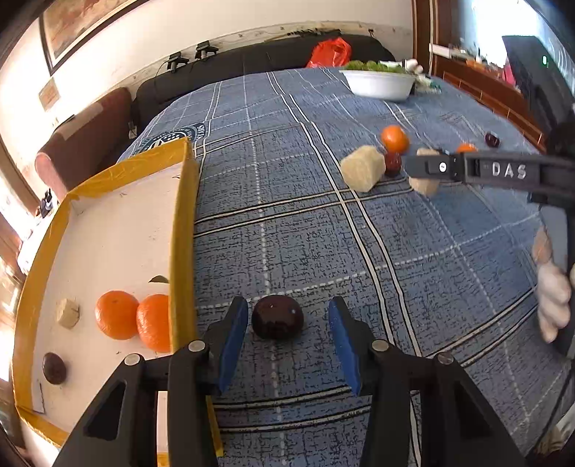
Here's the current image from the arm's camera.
The scene depth at the spot at (397,218) is 6.8 inches.
The scene depth at the spot at (356,92) is 13.2 inches.
The scene depth at the spot at (355,217) is 7.1 inches.
The scene depth at the spot at (292,190) is 8.2 inches.
The scene depth at the spot at (280,305) is 4.7 inches.
The scene depth at the spot at (386,364) is 2.4 inches.
Going straight from the spot at (280,305) to the spot at (386,364) covers 2.8 inches.
